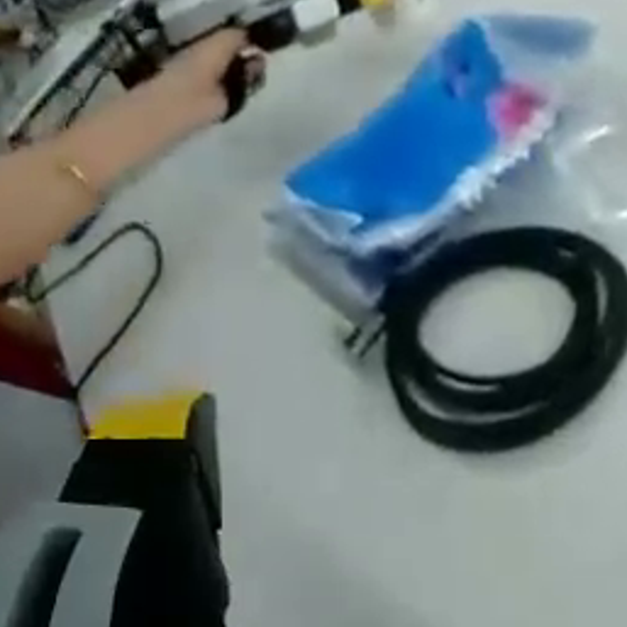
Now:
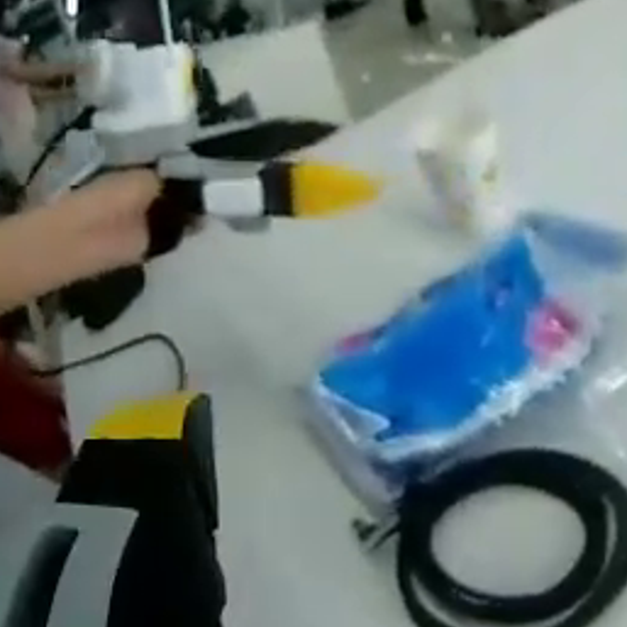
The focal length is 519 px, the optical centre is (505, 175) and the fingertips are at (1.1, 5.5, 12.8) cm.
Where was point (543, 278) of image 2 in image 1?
[501, 63]
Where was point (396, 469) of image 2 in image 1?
[374, 263]
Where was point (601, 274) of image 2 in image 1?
[559, 60]
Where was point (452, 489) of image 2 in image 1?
[433, 281]
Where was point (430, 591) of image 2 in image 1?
[422, 386]
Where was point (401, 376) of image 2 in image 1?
[370, 172]
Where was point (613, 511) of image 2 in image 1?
[602, 279]
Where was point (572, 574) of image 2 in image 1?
[566, 344]
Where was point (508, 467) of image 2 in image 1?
[488, 249]
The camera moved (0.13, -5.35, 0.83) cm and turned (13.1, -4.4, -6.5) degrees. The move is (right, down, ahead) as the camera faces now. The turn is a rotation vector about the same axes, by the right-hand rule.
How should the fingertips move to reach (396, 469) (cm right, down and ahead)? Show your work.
Match in image 1: (374, 263)
Lens distortion: too large to triangulate
Estimated depth ≈ 22.4 cm
Right of the camera ≈ -5.4 cm
Down from the camera ≈ 14.6 cm
From the fingertips = (right, down, depth) - fingertips = (-5.4, 14.6, 22.4) - (1.1, 5.5, 12.8) = (-6.5, 9.1, 9.6) cm
Would closing now pinch that exact spot? no
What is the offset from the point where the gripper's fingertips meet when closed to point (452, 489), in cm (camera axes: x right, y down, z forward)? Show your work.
Match in image 1: (433, 281)
Lens distortion: too large to triangulate
Estimated depth ≈ 21.6 cm
Right of the camera ≈ -2.6 cm
Down from the camera ≈ 15.1 cm
From the fingertips = (right, down, depth) - fingertips = (-2.6, 15.1, 21.6) - (1.1, 5.5, 12.8) = (-3.7, 9.6, 8.8) cm
Would closing now pinch that exact spot? no
